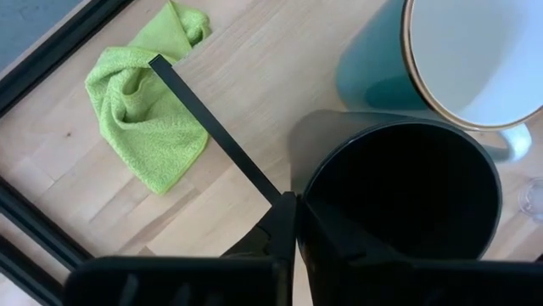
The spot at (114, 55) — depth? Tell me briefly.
From where the picture was taken, the spot at (114, 55) is about 0.322 meters away.
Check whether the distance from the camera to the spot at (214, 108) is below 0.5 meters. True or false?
True
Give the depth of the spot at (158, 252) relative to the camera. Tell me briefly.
Relative to the camera, the spot at (158, 252) sits at a depth of 0.381 meters.
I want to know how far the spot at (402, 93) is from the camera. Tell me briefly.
The spot at (402, 93) lies at roughly 0.145 meters from the camera.
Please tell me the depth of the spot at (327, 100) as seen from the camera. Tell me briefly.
The spot at (327, 100) lies at roughly 0.242 meters from the camera.
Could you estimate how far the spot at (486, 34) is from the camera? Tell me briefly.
From the lens, the spot at (486, 34) is about 0.128 meters away.
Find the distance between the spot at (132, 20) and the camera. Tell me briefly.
The depth of the spot at (132, 20) is 0.348 meters.
